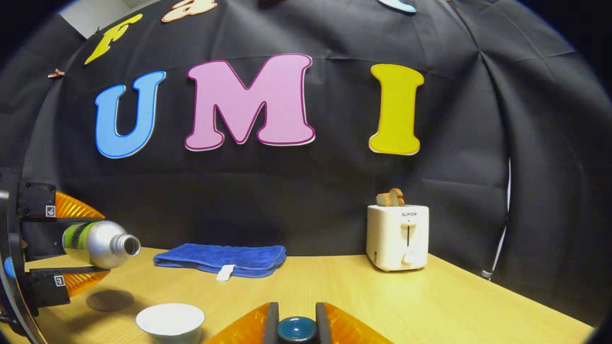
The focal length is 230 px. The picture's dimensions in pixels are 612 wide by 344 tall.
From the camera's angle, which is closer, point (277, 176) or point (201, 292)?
point (201, 292)

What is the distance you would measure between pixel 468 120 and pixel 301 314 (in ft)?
2.203

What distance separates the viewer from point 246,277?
442 mm

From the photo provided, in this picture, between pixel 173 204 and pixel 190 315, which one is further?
pixel 173 204

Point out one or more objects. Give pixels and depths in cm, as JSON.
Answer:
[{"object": "lid", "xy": [297, 336], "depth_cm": 8.5}]

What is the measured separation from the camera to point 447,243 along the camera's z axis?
1.726 feet

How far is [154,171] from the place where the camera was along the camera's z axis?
0.610 meters

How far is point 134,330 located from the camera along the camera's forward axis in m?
0.161

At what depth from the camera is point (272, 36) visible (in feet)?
1.980

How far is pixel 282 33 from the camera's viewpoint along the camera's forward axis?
60.4 centimetres

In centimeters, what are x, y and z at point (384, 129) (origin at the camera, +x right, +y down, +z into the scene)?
(20.9, -13.4, 58.5)

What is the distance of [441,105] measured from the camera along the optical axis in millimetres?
554

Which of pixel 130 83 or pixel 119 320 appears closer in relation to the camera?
pixel 119 320

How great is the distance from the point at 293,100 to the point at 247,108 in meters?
0.129

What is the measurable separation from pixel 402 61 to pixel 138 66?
86.8cm

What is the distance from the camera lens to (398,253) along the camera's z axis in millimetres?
421

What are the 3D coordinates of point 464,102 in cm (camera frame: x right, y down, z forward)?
(45.8, -25.1, 52.6)

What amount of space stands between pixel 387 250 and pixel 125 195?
2.687 ft
